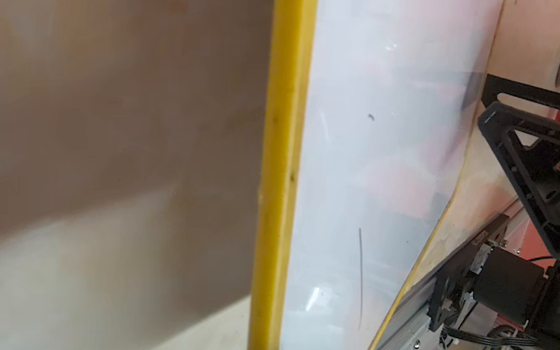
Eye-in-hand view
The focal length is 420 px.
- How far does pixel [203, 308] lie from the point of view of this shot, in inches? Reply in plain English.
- The z-distance from the camera to pixel [203, 308] is 6.7 in.
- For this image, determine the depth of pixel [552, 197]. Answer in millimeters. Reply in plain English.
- Pixel [552, 197] is at a depth of 235 mm.
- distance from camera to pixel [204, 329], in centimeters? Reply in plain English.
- From the lens, pixel [204, 329] is about 17.5 cm away.
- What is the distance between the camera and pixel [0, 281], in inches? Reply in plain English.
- From the lens, pixel [0, 281] is about 4.1 in away.
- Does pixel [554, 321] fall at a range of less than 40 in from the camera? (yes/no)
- yes
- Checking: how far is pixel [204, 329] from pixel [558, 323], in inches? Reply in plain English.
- In the real scene, pixel [204, 329] and pixel [558, 323] are separated by 15.1 in, point to point.
